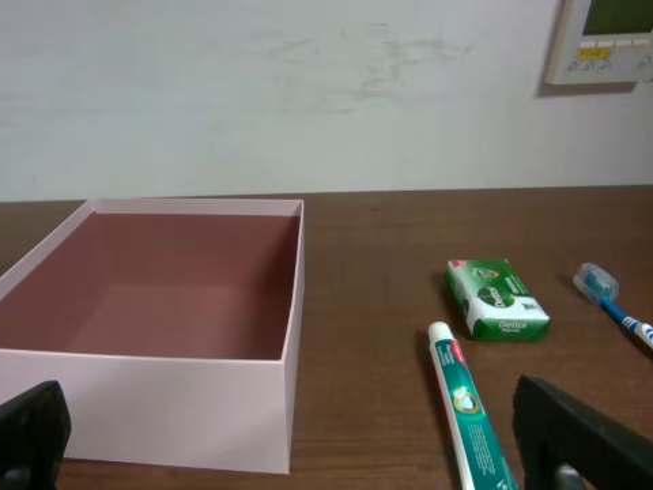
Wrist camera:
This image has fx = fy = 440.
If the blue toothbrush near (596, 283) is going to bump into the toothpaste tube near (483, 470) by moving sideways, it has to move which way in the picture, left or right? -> left
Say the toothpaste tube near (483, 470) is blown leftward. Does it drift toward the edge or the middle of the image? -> the middle
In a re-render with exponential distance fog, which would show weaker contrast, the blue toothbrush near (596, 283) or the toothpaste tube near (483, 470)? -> the blue toothbrush
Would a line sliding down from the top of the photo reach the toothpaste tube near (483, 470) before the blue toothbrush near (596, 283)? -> no
